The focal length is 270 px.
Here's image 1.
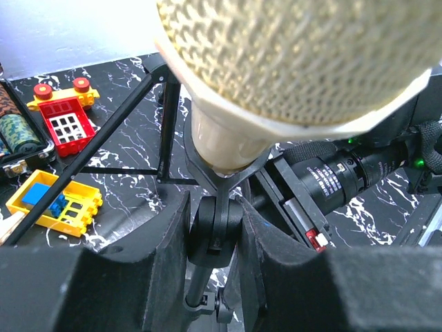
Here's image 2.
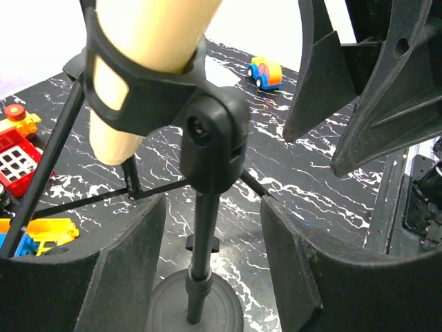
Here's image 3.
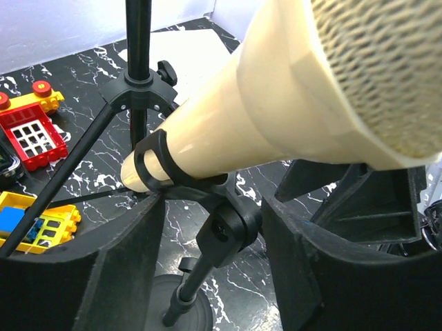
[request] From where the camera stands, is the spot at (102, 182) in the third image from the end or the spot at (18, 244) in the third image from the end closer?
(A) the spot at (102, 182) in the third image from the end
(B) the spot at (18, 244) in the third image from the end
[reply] (B) the spot at (18, 244) in the third image from the end
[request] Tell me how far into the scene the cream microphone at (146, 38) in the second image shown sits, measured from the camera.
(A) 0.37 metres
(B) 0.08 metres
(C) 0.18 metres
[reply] (B) 0.08 metres
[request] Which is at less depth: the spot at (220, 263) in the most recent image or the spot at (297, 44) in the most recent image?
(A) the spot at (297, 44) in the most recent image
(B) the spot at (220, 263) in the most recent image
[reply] (A) the spot at (297, 44) in the most recent image
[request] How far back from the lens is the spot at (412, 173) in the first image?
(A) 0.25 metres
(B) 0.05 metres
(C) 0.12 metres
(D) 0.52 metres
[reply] (A) 0.25 metres
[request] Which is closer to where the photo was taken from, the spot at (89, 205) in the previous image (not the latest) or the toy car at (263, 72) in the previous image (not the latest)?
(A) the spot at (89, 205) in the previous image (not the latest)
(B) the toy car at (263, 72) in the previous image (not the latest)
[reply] (A) the spot at (89, 205) in the previous image (not the latest)
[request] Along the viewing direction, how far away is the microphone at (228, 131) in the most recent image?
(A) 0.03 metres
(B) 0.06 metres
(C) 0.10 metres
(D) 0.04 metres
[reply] (C) 0.10 metres
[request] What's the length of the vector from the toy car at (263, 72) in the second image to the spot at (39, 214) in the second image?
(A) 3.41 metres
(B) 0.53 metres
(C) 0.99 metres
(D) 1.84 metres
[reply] (B) 0.53 metres
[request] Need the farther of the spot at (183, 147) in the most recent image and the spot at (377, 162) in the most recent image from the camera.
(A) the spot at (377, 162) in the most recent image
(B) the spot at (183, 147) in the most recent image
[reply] (B) the spot at (183, 147) in the most recent image
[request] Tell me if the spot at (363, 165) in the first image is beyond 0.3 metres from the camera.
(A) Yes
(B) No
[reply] (B) No
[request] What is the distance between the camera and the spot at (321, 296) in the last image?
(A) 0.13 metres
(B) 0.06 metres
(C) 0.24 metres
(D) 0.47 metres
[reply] (B) 0.06 metres
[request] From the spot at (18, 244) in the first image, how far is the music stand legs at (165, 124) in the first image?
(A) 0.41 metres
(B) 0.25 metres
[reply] (B) 0.25 metres
